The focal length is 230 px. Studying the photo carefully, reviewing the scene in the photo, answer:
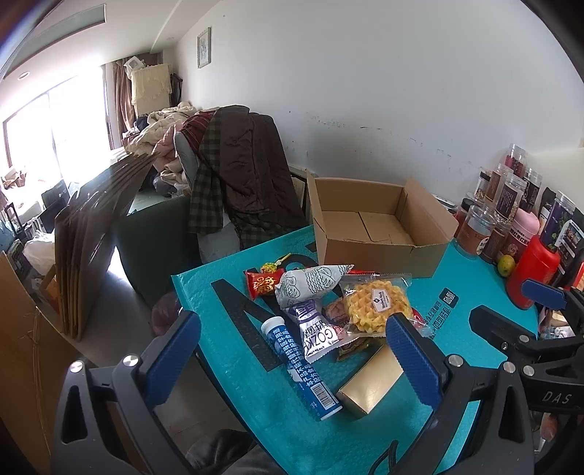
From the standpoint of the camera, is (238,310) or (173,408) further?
(173,408)

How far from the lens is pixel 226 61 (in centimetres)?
115.4

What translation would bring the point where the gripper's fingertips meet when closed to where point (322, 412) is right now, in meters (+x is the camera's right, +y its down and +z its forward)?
(0.033, 0.141, 0.059)

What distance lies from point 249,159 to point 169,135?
92.4cm

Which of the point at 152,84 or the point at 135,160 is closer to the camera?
the point at 135,160

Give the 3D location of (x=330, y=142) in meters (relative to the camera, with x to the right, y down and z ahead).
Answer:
(0.168, -0.451, 0.885)

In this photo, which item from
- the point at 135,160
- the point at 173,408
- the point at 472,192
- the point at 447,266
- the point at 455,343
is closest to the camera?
the point at 455,343

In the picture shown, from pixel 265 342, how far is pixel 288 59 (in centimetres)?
116.8

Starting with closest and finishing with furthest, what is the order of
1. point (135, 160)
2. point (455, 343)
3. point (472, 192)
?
point (455, 343) → point (472, 192) → point (135, 160)

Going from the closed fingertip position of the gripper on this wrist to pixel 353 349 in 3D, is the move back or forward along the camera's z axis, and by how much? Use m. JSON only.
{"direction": "forward", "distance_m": 0.126}

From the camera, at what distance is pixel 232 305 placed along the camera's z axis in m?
0.322

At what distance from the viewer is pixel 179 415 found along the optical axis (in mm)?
676

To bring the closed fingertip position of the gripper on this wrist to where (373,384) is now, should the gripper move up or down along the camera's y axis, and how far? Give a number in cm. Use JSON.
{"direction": "down", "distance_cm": 11.7}

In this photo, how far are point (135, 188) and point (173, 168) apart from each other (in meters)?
0.503

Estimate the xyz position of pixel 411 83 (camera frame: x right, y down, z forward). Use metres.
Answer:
(0.389, -0.527, 0.502)

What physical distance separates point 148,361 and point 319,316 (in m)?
0.219

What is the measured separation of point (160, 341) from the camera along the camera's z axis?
7.6 centimetres

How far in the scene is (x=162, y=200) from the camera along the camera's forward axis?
1.298m

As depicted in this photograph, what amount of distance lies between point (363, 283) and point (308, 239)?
20.2cm

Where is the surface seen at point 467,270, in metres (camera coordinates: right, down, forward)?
(0.402, 0.054, 0.392)

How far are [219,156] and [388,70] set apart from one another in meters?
0.682

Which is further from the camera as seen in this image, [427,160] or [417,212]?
[427,160]

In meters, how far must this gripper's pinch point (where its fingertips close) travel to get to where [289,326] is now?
0.194

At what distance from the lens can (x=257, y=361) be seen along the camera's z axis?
258mm

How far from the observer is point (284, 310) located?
31.5 cm

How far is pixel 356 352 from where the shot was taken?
10.23 inches

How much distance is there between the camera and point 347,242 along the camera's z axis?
0.322 m
